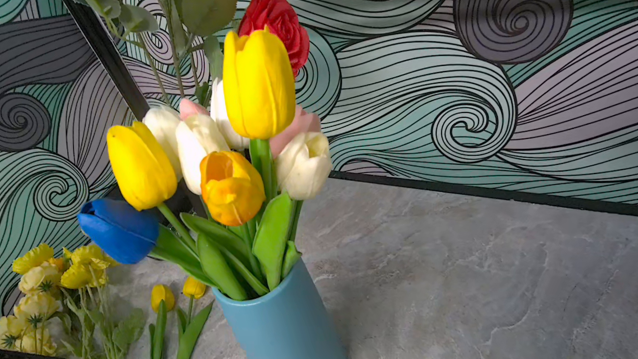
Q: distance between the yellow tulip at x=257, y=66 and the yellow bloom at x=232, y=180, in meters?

~0.047 m

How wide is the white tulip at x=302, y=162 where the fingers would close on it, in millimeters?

It measures about 31 mm.

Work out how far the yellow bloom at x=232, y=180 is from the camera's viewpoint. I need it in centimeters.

Approximately 15.2 cm.

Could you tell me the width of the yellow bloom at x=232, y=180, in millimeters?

31 mm or so.

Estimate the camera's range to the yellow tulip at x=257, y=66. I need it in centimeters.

I'd estimate 13.6 cm.

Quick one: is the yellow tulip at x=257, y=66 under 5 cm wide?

yes

